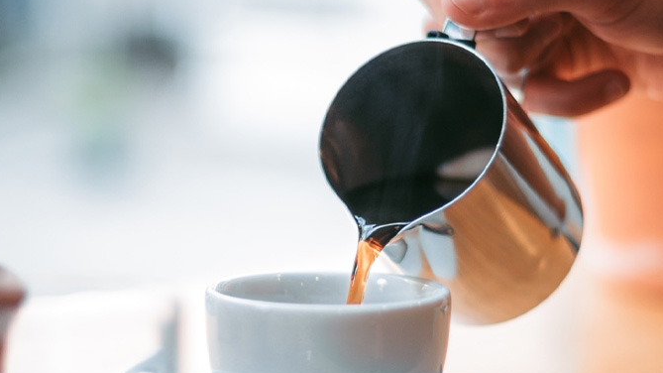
farther one between the white ceramic cup and the stainless steel milk pitcher	The stainless steel milk pitcher
the spot at pixel (302, 327) or the spot at pixel (62, 362) nearer camera	The spot at pixel (62, 362)
range to the spot at pixel (465, 145)	68 cm
camera depth of the spot at pixel (370, 108)	66 cm
dist the spot at pixel (465, 145) to the white ceramic cup at (327, 360)	20 cm
direct distance the stainless steel milk pitcher at (453, 178)–the spot at pixel (370, 108)	5 cm
